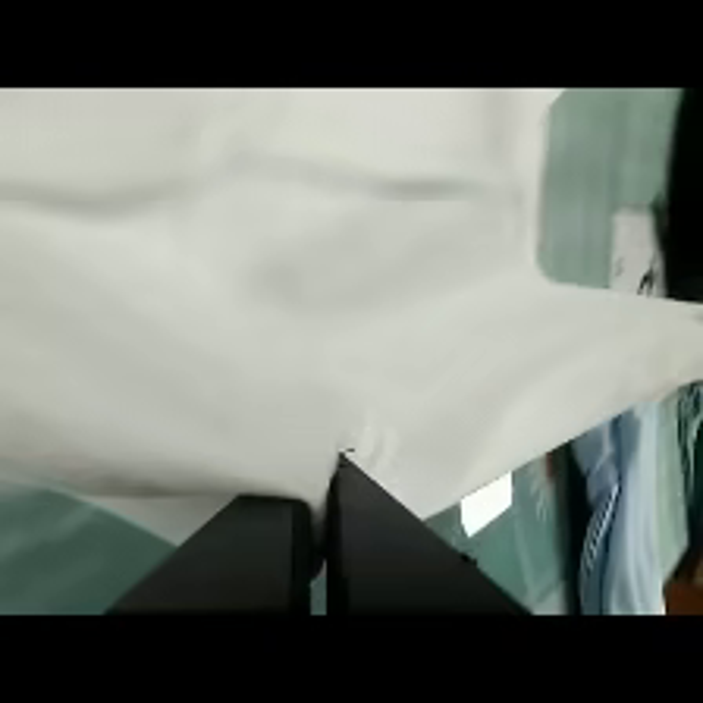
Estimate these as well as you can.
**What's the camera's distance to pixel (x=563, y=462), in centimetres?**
I'd say 76.6 cm.

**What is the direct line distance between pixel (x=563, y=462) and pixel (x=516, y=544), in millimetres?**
Roughly 120 mm in a straight line.

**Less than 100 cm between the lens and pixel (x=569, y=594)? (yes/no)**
Yes.

